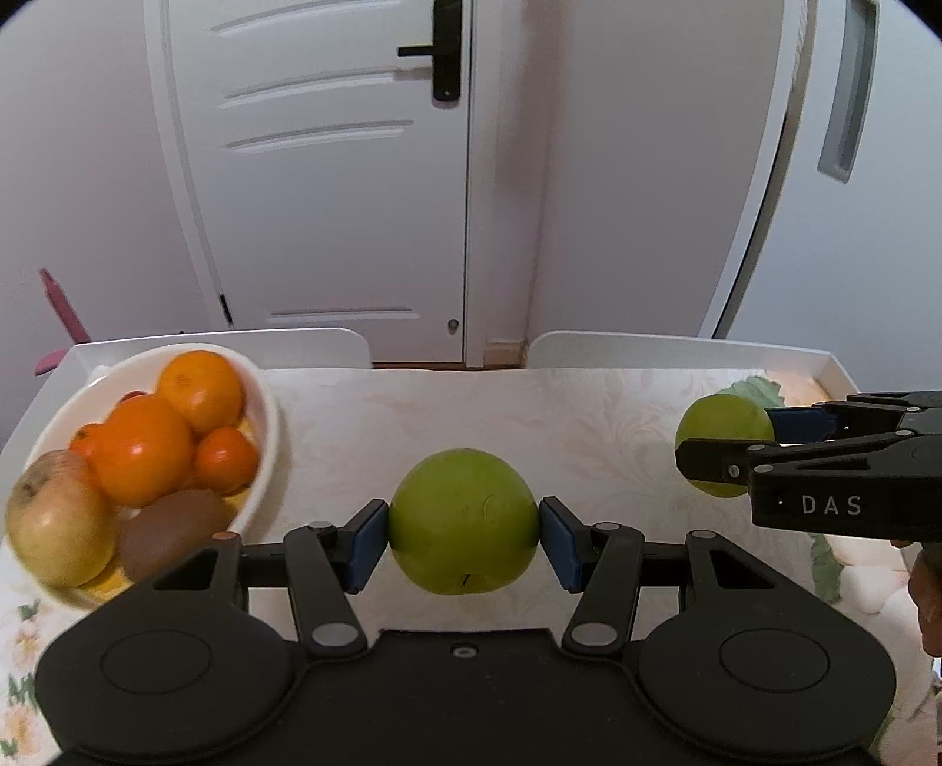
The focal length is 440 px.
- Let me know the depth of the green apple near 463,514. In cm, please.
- 12.9 cm from the camera.
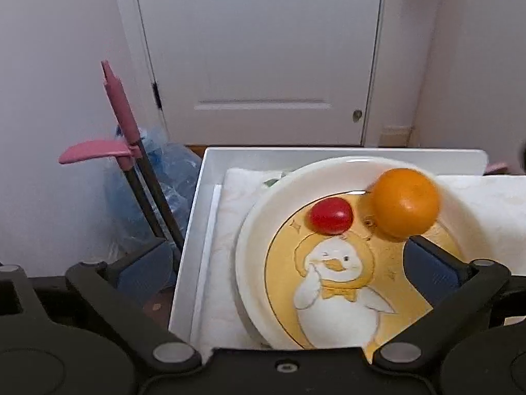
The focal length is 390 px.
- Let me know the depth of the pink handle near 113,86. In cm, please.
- 39.1 cm from the camera.
